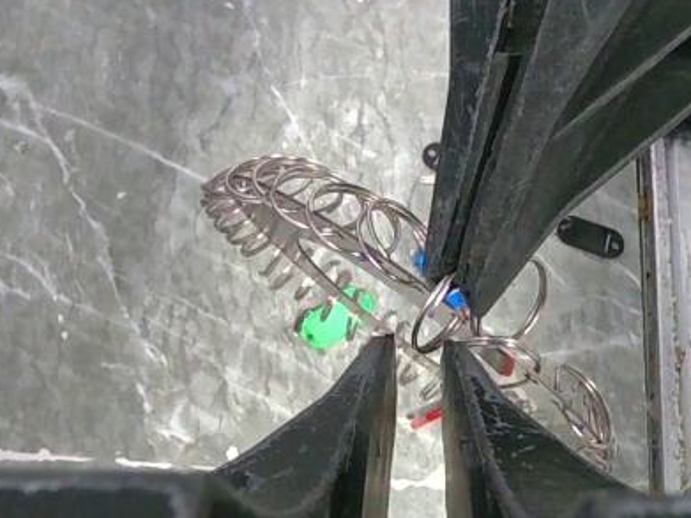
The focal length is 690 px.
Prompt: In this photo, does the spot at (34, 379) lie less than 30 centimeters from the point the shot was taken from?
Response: Nope

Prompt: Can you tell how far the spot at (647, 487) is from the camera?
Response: 40.7 centimeters

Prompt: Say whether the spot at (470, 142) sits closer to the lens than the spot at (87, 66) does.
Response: Yep

